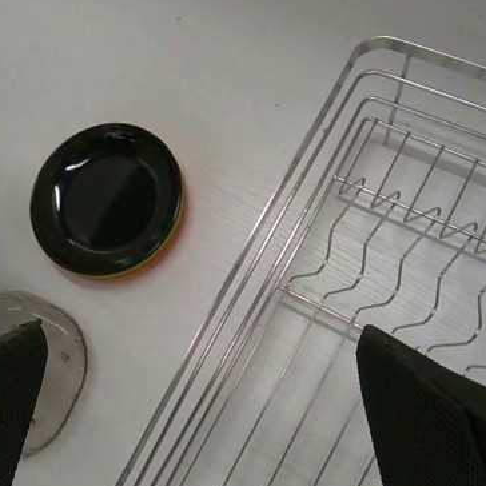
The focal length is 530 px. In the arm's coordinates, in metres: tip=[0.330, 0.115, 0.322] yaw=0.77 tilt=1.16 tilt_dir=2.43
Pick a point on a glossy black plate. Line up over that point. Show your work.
Glossy black plate: at (108, 196)
Going straight down, the gripper lands at: (286, 394)
Gap right in the picture ≈ -0.162 m
Gap up in the picture ≈ 0.183 m
Picture right, in the arm's axes = (cos(yaw), sin(yaw)) = (cos(0.77), sin(0.77)) = (0.718, 0.696)
Picture up, in the arm's axes = (-sin(yaw), cos(yaw)) = (-0.696, 0.718)
Move = gap right × picture right + gap up × picture up = -0.162 × (0.718, 0.696) + 0.183 × (-0.696, 0.718) = (-0.244, 0.019) m
Goal = tip + move = (0.330, 0.115) + (-0.244, 0.019) = (0.086, 0.134) m
Distance to move = √((-0.244)² + 0.019²) = 0.245 m
Lined up before the move (within 0.02 m)? 0.245 ≥ 0.02, so no
